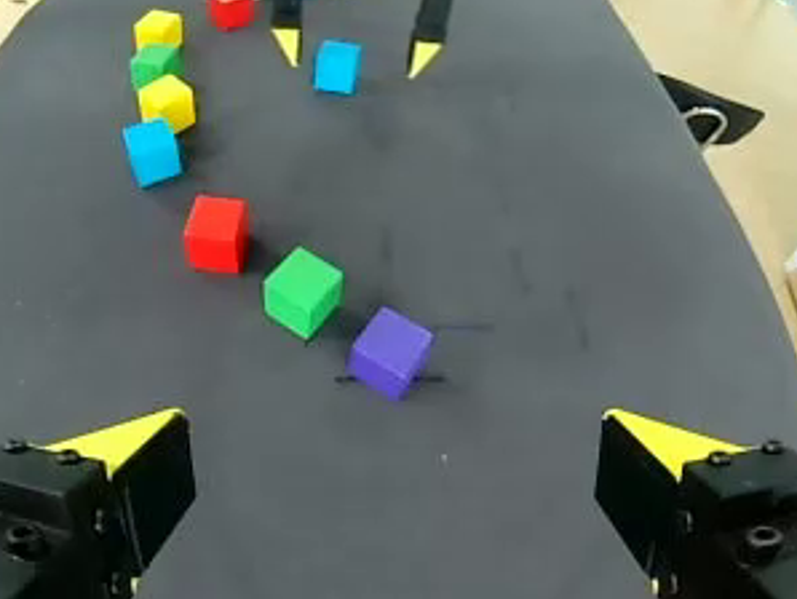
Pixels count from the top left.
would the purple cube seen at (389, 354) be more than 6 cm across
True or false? False.
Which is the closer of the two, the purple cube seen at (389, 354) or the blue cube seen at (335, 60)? The purple cube.
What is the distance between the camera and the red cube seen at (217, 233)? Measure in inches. 11.5 in.
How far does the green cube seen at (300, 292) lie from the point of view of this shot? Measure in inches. 10.9 in.
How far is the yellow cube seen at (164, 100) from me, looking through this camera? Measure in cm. 36.1 cm.
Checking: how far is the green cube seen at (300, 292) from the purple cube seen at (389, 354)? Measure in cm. 5.4 cm.
